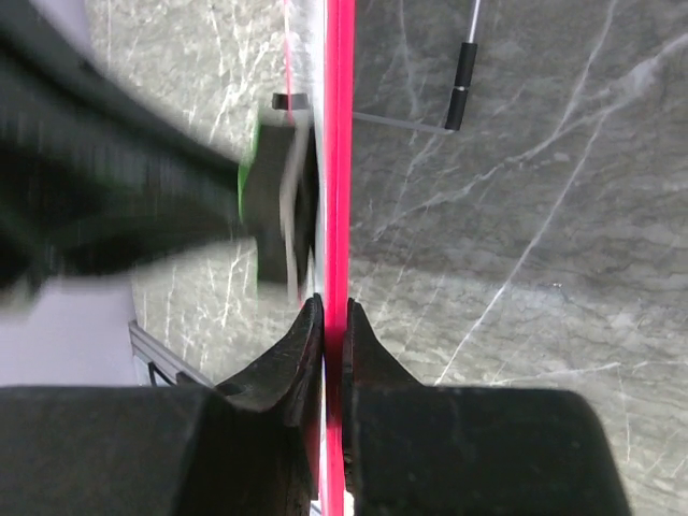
Prompt: Of the spot at (409, 44) and the spot at (177, 275), which lies nearer to the camera?
Options: the spot at (177, 275) | the spot at (409, 44)
Response: the spot at (409, 44)

Prompt: How much distance separates the camera from the spot at (393, 187)?
Options: 0.078 metres | 0.342 metres | 0.128 metres | 0.209 metres
Response: 0.342 metres

Prompt: The spot at (216, 198) is how far from the camera?
Options: 0.262 metres | 0.146 metres
Response: 0.146 metres

Prompt: Tell me the distance from the viewpoint to the spot at (509, 219).
Options: 0.166 metres | 0.287 metres
Response: 0.287 metres

